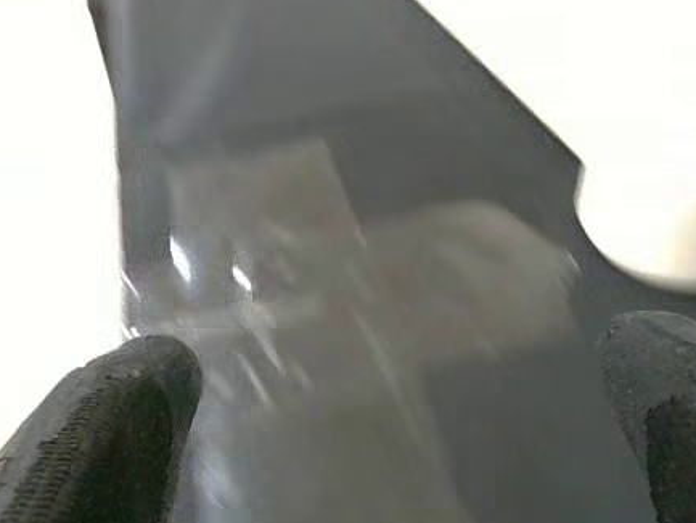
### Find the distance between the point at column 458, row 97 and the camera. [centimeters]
27.3 centimeters.

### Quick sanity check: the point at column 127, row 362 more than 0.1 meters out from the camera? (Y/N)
N.

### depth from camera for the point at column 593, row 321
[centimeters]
18.3 centimeters.

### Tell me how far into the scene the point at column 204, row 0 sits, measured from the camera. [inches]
14.8 inches.

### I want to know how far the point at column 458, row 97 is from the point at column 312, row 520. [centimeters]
18.4 centimeters.

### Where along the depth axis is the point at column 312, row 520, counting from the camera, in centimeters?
15.4 centimeters.

